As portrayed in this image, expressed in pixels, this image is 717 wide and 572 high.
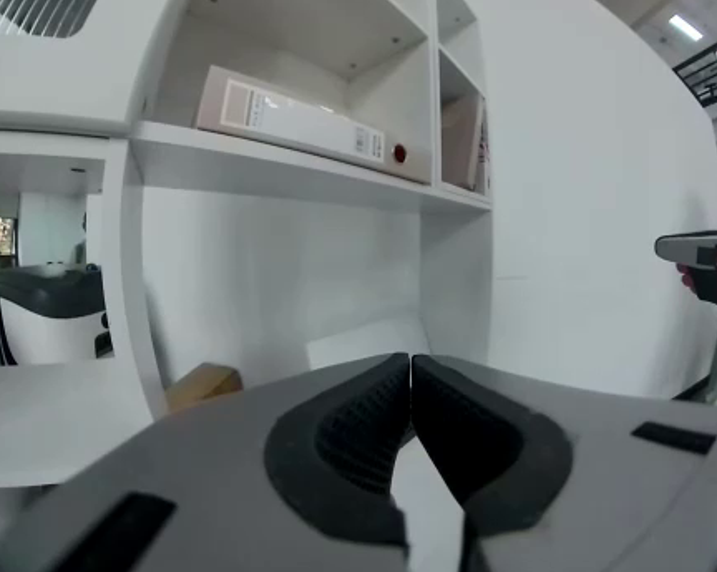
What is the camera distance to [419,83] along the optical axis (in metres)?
0.35

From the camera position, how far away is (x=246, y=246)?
0.93 m

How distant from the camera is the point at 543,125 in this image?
58.7 centimetres

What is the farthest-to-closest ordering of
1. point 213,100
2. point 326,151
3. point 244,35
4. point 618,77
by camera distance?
point 618,77 > point 244,35 > point 326,151 > point 213,100

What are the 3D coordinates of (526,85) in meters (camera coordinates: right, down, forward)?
(0.567, -0.682, 0.561)

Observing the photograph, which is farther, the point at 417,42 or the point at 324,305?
the point at 324,305

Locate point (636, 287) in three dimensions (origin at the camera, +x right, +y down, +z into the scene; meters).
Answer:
(1.073, 0.071, 0.638)

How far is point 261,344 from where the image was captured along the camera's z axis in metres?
1.00

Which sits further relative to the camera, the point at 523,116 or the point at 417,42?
the point at 523,116

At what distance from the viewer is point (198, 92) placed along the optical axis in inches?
12.47

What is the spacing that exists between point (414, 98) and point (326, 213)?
54.2 centimetres

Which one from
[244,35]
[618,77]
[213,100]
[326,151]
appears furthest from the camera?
[618,77]

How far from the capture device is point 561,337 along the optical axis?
0.74 meters

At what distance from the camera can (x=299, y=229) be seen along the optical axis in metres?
0.89

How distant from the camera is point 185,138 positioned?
15.9cm

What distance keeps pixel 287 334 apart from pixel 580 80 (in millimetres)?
1526

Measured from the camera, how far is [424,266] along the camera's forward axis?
77.4 centimetres

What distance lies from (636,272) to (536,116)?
0.74m

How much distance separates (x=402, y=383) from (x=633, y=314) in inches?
47.27

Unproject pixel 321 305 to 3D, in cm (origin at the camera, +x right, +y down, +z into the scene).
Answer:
(-13.6, 7.3, 93.7)

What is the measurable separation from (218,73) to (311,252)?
0.74 m

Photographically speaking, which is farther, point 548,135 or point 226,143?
point 548,135

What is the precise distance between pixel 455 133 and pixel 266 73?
0.43m
